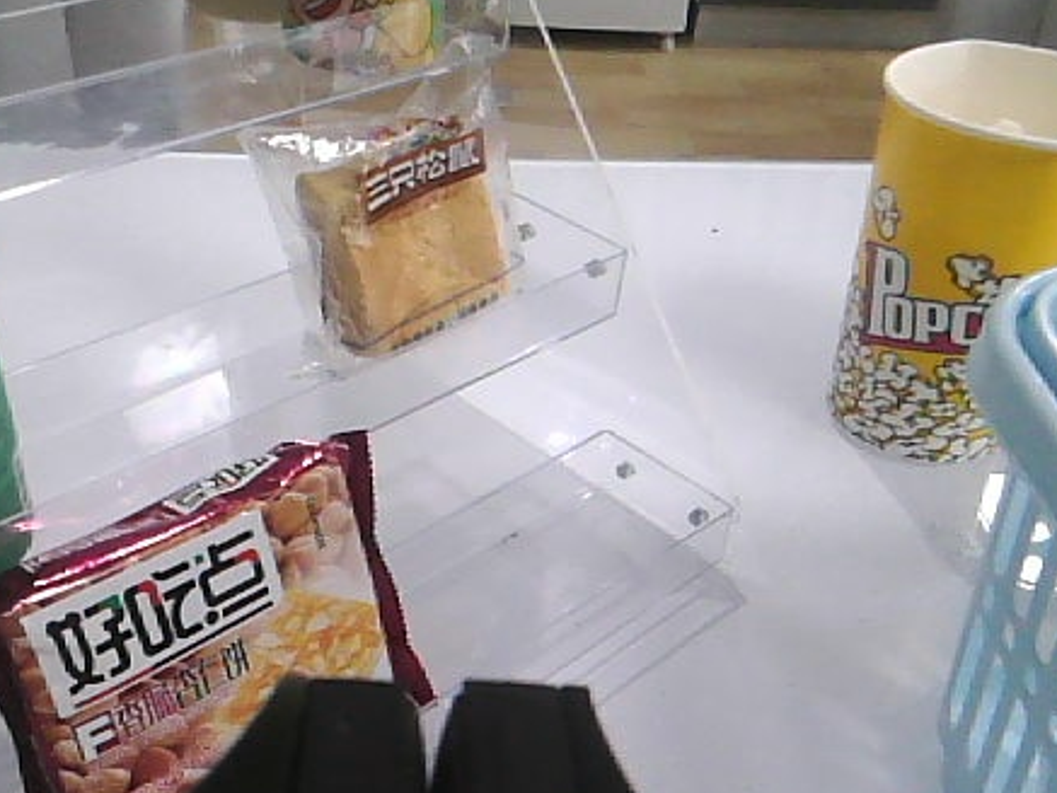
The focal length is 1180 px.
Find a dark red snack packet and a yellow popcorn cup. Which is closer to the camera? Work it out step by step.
Dark red snack packet: at (129, 649), depth ≈ 35.7 cm
Yellow popcorn cup: at (1017, 146), depth ≈ 48.7 cm
Depths: 35.7 < 48.7
Closer: dark red snack packet
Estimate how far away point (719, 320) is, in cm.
71.6
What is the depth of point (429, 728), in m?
0.463
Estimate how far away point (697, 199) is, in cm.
84.2
